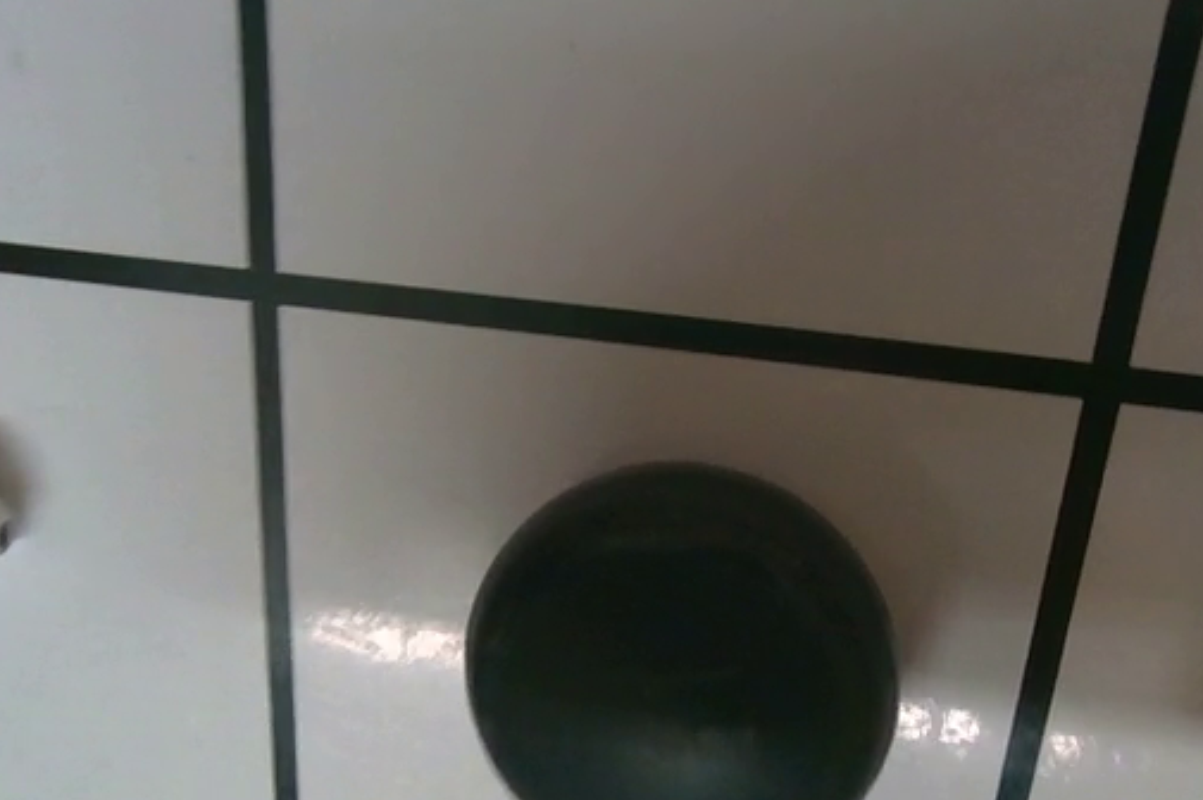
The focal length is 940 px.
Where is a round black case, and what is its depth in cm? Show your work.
Position in the image: (682, 672)
Edge pixels: (465, 671), (894, 671)
Apparent span = 894 - 465 = 429 px
Physical span ≈ 4.9 cm
Depth = focal length · physical span / apparent span = 940 · 4.9 / 429 = 10.7 cm
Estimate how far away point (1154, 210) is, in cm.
9.6
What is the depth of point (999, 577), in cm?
11.0
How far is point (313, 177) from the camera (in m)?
0.110
